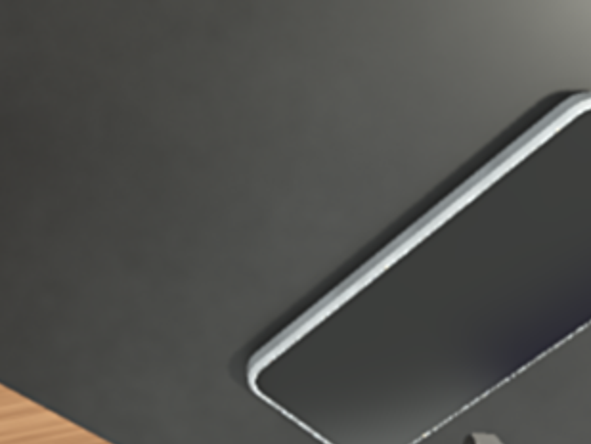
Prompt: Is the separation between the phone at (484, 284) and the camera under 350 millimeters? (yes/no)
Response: Yes.

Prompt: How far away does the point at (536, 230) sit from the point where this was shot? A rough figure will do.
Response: About 222 millimeters.

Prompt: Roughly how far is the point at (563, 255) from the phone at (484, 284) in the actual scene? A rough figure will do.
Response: About 25 millimeters.

